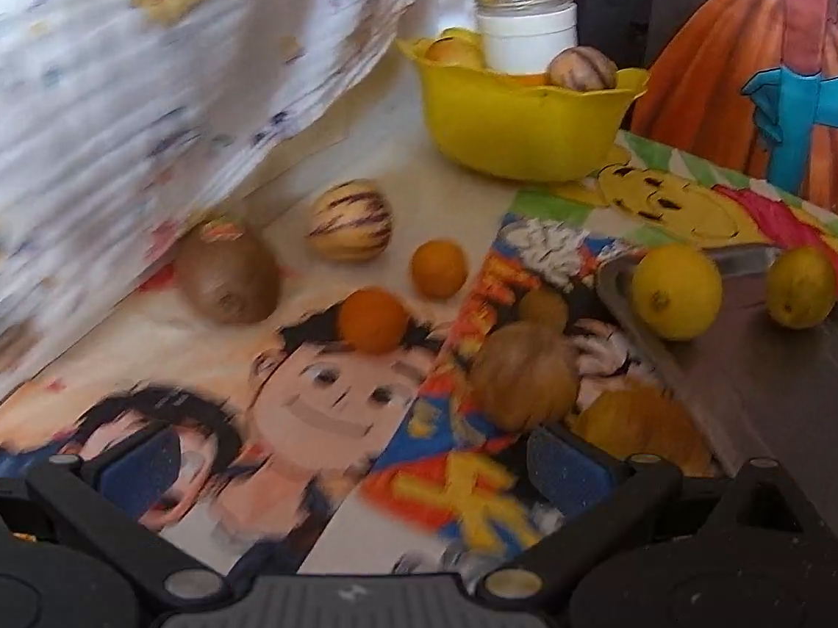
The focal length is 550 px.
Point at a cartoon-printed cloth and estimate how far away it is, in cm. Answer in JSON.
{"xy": [48, 14], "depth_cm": 13.5}
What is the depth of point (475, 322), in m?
0.287
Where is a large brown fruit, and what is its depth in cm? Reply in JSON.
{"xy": [523, 375], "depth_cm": 21.0}
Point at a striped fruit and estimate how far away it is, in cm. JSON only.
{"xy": [351, 226], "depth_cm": 30.7}
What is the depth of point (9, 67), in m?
0.130
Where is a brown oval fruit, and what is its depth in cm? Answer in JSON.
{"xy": [224, 269], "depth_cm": 25.6}
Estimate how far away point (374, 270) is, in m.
0.326
